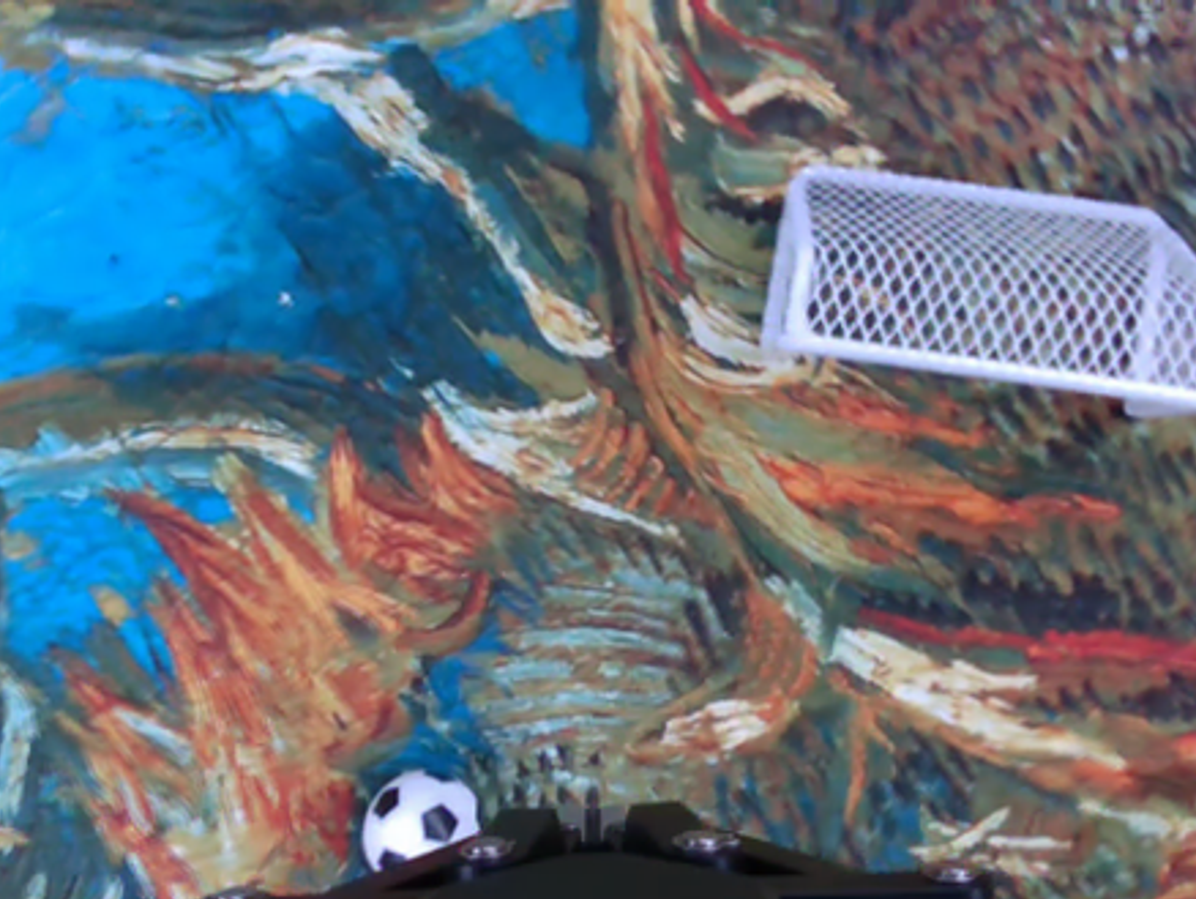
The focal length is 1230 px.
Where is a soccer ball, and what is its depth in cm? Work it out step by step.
Position in the image: (419, 818)
Edge pixels: (361, 834), (471, 791)
Span in the image = sqrt((471 - 361)**2 + (834 - 791)**2) = 118 px
Real span ~ 3.4 cm
Distance = focal length * real span / span in the image = 1230 * 3.4 / 118 = 35.4 cm
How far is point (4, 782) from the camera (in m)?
0.399
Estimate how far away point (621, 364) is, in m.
0.382
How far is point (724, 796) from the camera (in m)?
0.387
